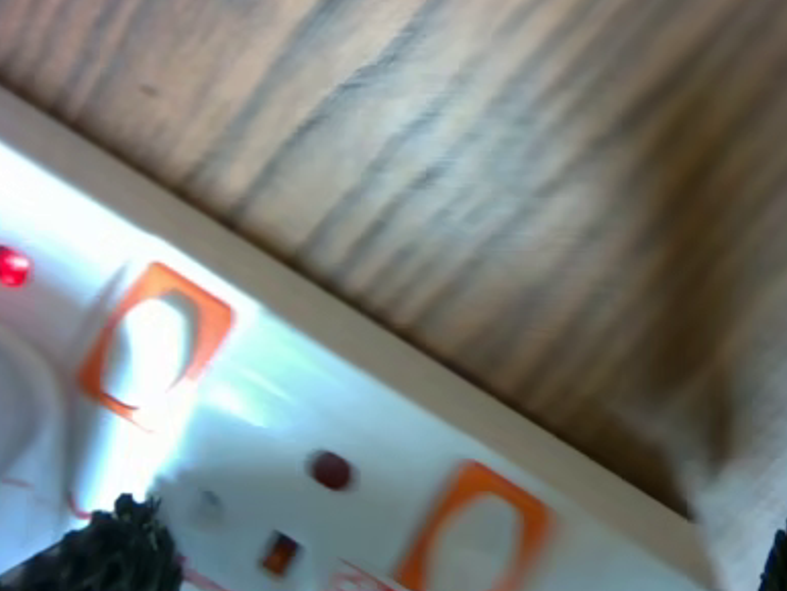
Query: Left/right offset of the small red light with respect to the end effector?
(a) right 6.7 centimetres (b) left 6.7 centimetres
Result: b
Query: Would moving the gripper 2.5 centimetres in its pointing direction leave it still before the small red light?
(a) No (b) Yes
Result: a
